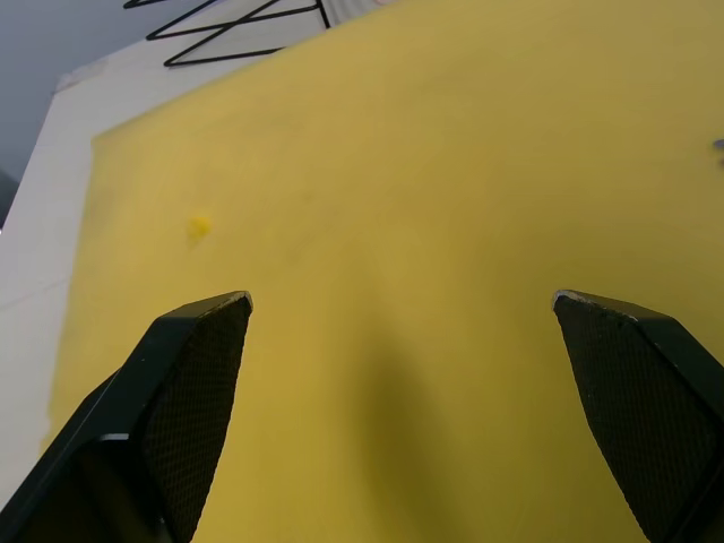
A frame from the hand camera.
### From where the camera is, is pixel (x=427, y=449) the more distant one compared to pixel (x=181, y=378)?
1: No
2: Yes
2

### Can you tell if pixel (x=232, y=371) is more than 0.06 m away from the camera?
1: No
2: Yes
2

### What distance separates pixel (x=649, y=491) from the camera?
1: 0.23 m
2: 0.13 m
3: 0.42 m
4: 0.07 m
4

